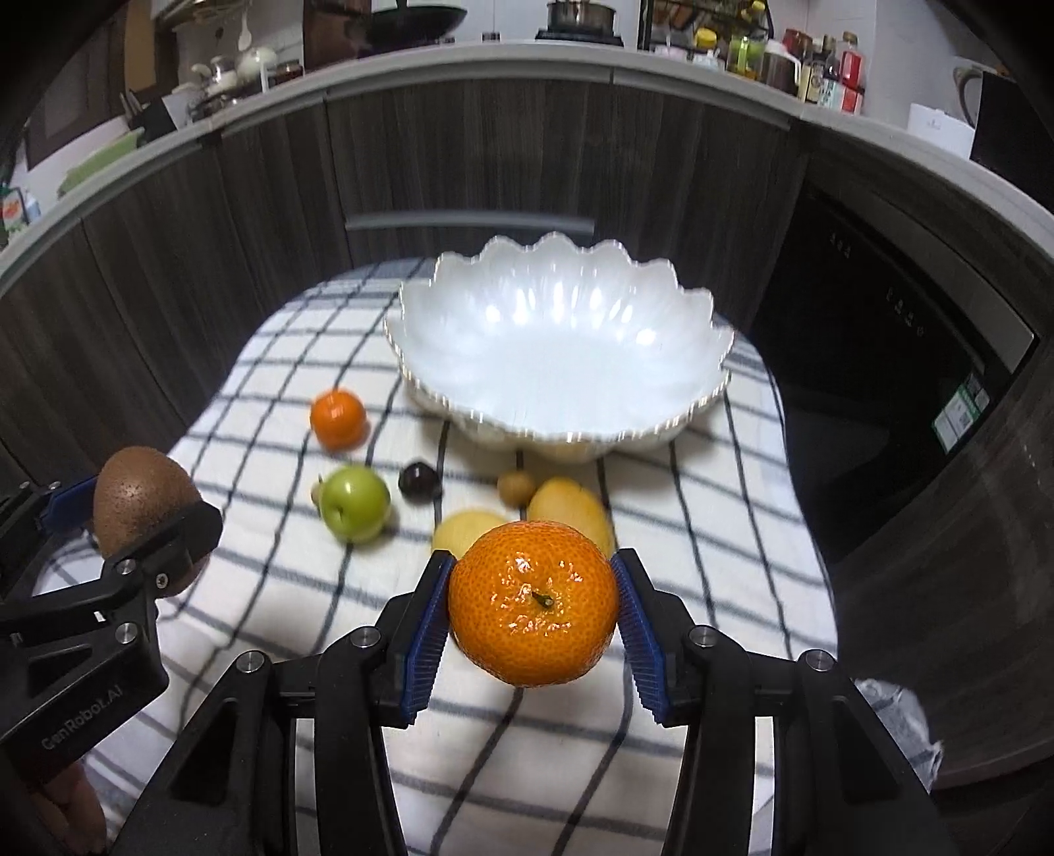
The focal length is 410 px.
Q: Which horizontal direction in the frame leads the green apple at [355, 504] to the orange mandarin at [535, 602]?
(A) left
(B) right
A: B
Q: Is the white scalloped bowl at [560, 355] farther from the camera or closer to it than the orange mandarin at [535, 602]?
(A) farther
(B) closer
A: A
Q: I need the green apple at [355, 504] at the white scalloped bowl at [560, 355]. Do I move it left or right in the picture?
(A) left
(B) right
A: B
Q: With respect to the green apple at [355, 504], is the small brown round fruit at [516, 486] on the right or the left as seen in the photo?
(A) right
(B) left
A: A
